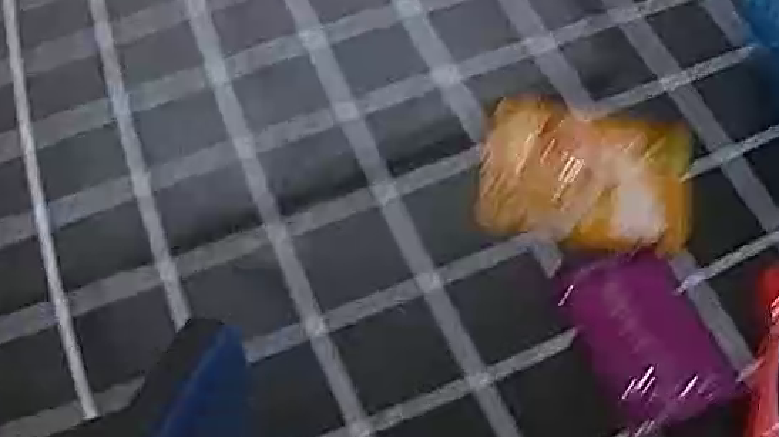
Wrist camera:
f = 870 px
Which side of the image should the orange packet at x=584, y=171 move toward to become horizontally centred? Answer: Left
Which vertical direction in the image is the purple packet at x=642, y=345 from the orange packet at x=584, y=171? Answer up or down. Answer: Down
